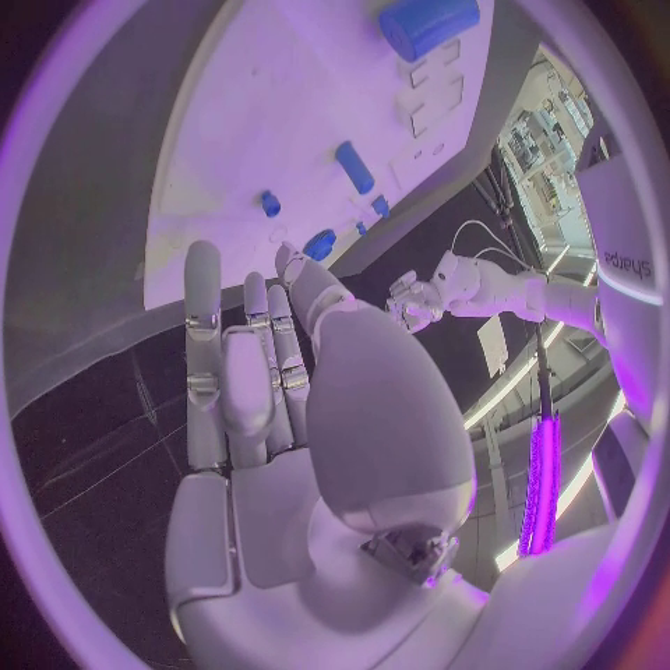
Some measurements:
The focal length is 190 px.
Input: Can you tell if the spot at pixel (191, 239) is more than 3 in away from the camera? Write 1 for yes and 0 for no.
Output: 1
Input: What depth would a depth sensor at the camera report for the spot at pixel (295, 165) in inches? Round it.
Output: 5 in
Input: Along the viewing direction, how far away is the spot at pixel (436, 233) in inches? Round it.
Output: 25 in
Input: What distance is the spot at pixel (256, 218) from the camera at in inches? Round it.
Output: 6 in
